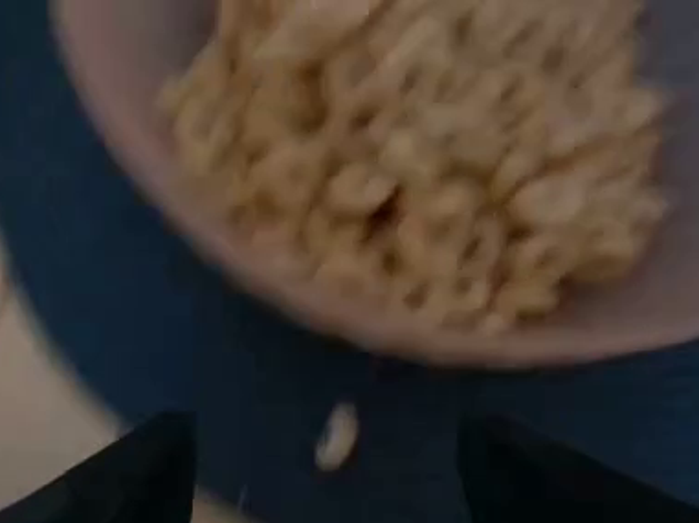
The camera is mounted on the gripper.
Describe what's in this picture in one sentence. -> A blurry, dim view of a pinkish bowl of small tan ring-like pieces on a dark blue surface, with a loose piece lying outside the bowl between two dark gripper fingers.
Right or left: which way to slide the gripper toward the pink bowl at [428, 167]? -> Right
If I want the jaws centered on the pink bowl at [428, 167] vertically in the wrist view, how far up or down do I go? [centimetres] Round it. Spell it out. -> Five centimetres up
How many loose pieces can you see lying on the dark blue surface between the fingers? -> There is one loose piece between the fingers.
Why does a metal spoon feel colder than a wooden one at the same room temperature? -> Metal conducts heat away from your hand faster than wood does.
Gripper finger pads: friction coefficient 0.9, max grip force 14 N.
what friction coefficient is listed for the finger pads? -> 0.9
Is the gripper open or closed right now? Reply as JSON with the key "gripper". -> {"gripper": "open"}
